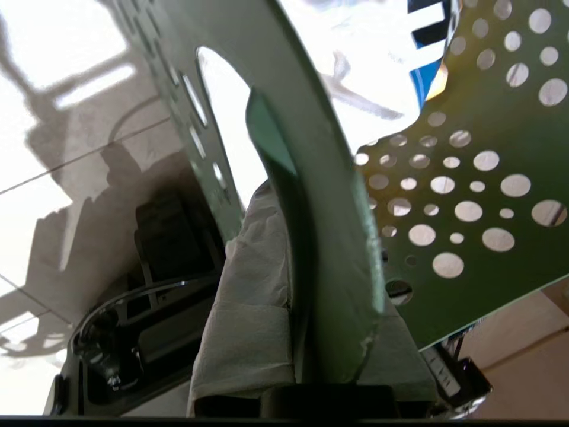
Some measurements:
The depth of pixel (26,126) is 14.1 in.
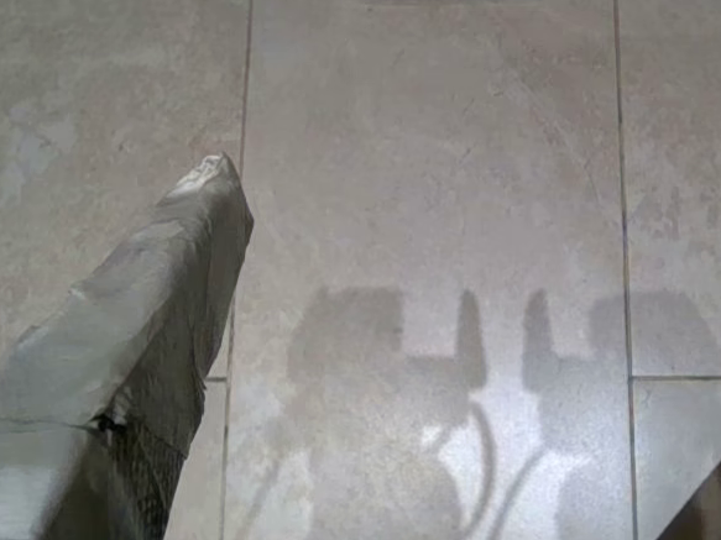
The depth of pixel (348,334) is 26.4 in.
